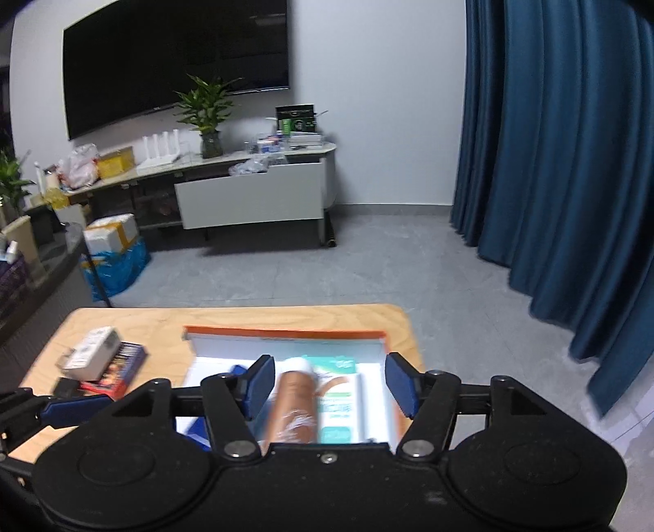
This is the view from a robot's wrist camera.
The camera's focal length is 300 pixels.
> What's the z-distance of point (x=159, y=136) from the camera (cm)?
132.9 centimeters.
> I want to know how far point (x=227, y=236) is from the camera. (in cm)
It's about 154.6 centimeters away.
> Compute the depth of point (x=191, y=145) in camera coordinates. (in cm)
Point (x=191, y=145) sits about 141.0 centimeters away.
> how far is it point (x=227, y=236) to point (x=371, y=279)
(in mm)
They're about 822 millimeters apart.
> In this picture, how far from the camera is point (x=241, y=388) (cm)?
Looks like 9.8 centimeters.
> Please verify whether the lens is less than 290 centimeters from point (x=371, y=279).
Yes.
